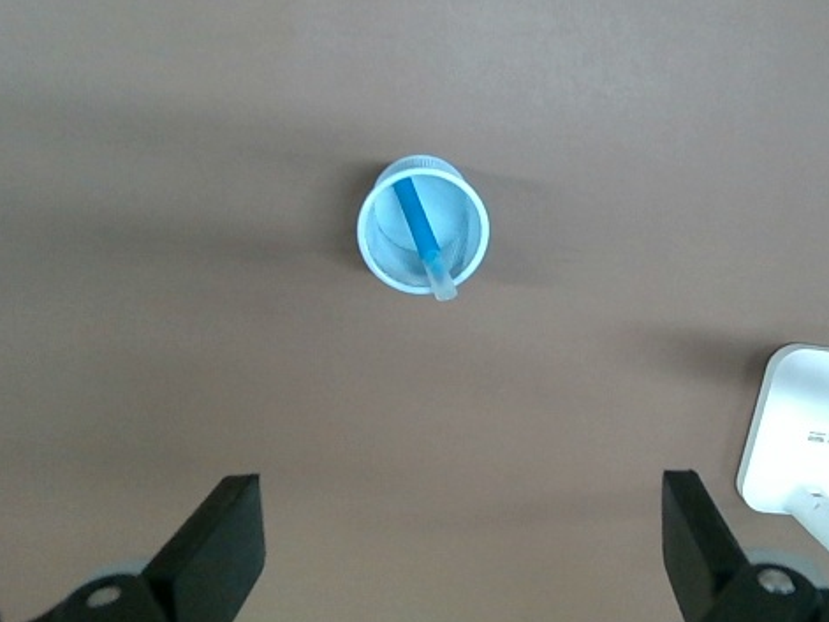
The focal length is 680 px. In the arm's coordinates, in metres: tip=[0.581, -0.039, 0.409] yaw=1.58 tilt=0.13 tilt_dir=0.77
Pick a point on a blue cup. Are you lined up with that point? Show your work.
Blue cup: pixel (425, 226)
Spot straight below the gripper: (444, 210)
Offset right in the image ≈ -0.015 m
Offset up in the image ≈ -0.002 m
Image right, in the arm's axes = (cos(yaw), sin(yaw)) = (cos(1.58), sin(1.58)) = (-0.009, 1.000)
Image up, in the arm's axes = (-sin(yaw), cos(yaw)) = (-1.000, -0.009)
Move = offset right × image right + offset up × image up = -0.015 × (-0.009, 1.000) + (-0.002) × (-1.000, -0.009) = (0.002, -0.015) m
New position = tip + move = (0.581, -0.039) + (0.002, -0.015) = (0.583, -0.054) m
Distance to move = √(0.002² + (-0.015)²) = 0.015 m
Lined up (within 0.02 m)? 0.015 < 0.02, so yes
